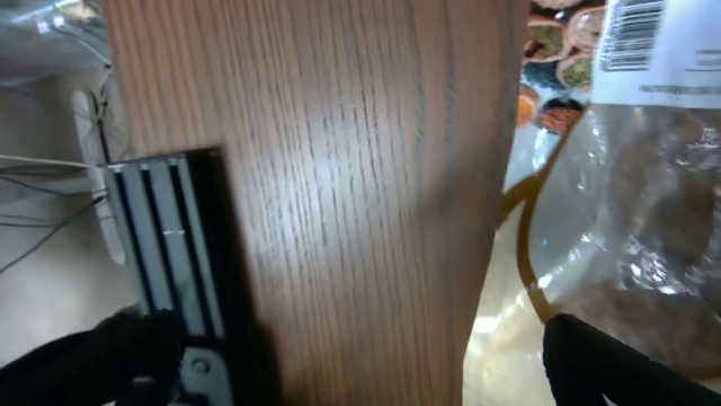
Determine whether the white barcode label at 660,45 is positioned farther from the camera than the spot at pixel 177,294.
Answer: No
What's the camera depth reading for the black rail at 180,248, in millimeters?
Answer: 198 millimetres
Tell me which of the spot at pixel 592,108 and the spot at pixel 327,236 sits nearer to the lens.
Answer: The spot at pixel 592,108
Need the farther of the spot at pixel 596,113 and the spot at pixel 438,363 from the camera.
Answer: The spot at pixel 438,363
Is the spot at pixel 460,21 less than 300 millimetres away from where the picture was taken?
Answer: Yes
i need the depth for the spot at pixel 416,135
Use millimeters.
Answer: 165 millimetres
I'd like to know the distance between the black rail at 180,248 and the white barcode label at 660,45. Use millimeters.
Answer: 227 millimetres
